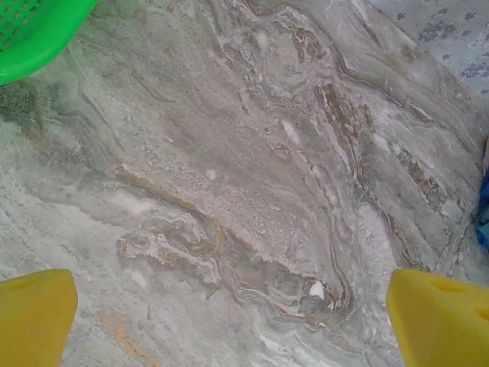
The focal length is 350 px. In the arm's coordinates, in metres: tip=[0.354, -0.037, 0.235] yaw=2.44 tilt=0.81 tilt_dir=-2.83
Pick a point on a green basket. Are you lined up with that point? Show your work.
Green basket: pixel (16, 3)
Spot straight below the gripper: (102, 252)
Error right in the image ≈ -0.082 m
Error up in the image ≈ 0.194 m
Image right, in the arm's axes = (cos(yaw), sin(yaw)) = (cos(2.44), sin(2.44)) = (-0.764, 0.645)
Image up, in the arm's axes = (-sin(yaw), cos(yaw)) = (-0.645, -0.764)
Move = error right × image right + error up × image up = -0.082 × (-0.764, 0.645) + 0.194 × (-0.645, -0.764) = (-0.062, -0.201) m
New position = tip + move = (0.354, -0.037) + (-0.062, -0.201) = (0.292, -0.238) m
Length of the move = √((-0.062)² + (-0.201)²) = 0.210 m
Lined up (within 0.02 m)? 0.210 ≥ 0.02, so no
